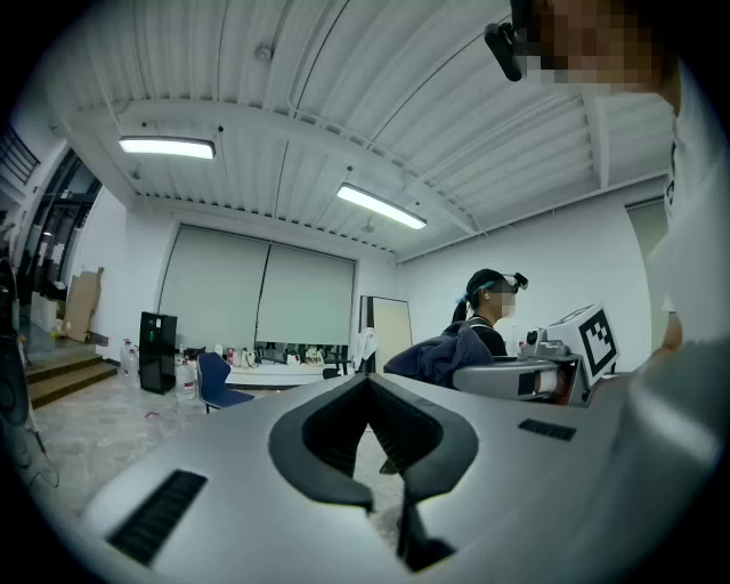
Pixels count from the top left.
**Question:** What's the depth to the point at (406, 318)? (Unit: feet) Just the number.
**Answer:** 12

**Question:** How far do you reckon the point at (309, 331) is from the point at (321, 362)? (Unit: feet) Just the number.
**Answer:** 2

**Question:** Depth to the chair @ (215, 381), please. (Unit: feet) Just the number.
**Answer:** 4

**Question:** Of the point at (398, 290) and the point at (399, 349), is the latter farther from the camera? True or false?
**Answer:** False.

